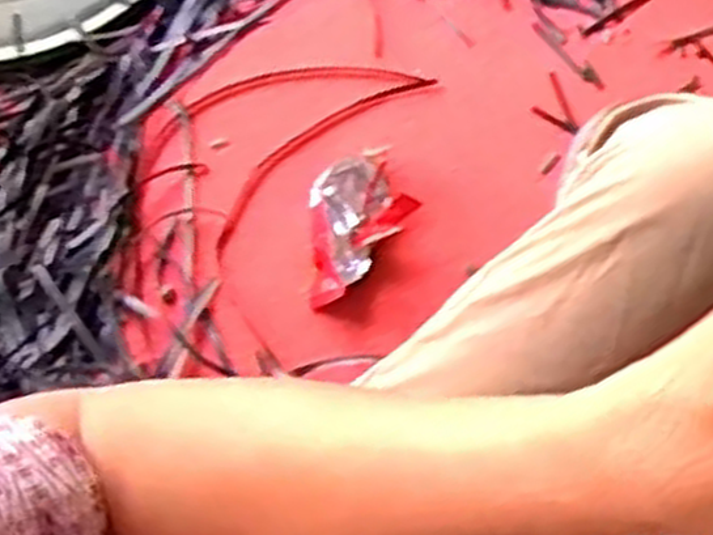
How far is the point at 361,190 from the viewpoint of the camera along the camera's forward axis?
3.524ft

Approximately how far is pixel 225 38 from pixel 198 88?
7.7cm

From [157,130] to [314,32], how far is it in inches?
8.16

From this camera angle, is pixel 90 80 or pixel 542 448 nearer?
pixel 542 448

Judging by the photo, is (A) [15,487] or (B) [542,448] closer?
(B) [542,448]

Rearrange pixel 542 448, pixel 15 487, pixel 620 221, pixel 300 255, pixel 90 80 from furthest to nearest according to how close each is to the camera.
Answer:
pixel 90 80 > pixel 300 255 > pixel 620 221 > pixel 15 487 > pixel 542 448

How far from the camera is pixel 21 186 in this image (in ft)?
3.859

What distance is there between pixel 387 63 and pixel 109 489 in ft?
2.796

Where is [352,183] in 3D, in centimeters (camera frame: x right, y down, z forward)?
(-0.3, -8.7, 107.8)

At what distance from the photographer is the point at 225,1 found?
123.3cm

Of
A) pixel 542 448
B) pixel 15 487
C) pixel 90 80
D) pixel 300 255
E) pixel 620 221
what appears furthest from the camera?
pixel 90 80

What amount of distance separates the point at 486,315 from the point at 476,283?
0.038 m

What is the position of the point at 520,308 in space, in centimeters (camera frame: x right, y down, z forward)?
(8.3, 2.1, 51.8)

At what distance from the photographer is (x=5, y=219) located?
1152 mm

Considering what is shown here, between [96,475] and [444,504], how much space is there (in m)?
0.132

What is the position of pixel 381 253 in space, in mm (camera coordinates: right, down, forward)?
(26, -15, 1064)

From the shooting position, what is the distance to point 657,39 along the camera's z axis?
1123 millimetres

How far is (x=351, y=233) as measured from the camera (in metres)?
1.051

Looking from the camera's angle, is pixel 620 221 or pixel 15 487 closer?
pixel 15 487

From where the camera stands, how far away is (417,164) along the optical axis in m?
1.115

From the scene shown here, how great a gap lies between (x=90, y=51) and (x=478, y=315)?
823 millimetres

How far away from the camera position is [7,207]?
116.1 centimetres

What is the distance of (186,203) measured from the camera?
1123 mm
